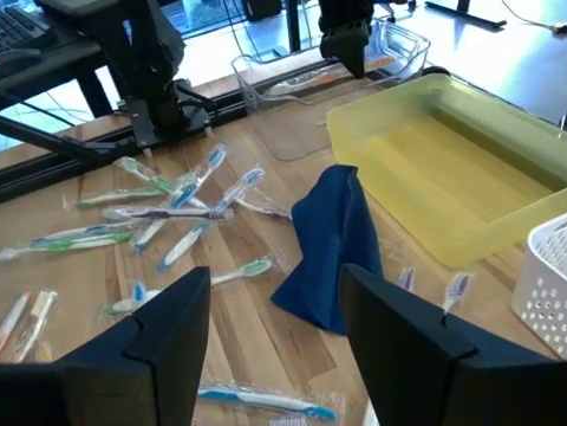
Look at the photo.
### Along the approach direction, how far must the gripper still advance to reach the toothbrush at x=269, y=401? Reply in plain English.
About 14.3 cm along the axis.

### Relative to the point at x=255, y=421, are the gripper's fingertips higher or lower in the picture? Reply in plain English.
The gripper's fingertips are higher in the picture.

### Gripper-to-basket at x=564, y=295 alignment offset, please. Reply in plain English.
That's 21.6 cm to the right and 9.4 cm down.

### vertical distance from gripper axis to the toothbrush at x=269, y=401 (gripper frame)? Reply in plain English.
Jog 19.9 cm down.

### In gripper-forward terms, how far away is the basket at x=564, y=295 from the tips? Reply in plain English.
About 13.7 cm, forward only.

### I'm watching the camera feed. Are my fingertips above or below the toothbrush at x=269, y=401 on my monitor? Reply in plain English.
In the photo, the fingertips are above the toothbrush at x=269, y=401.

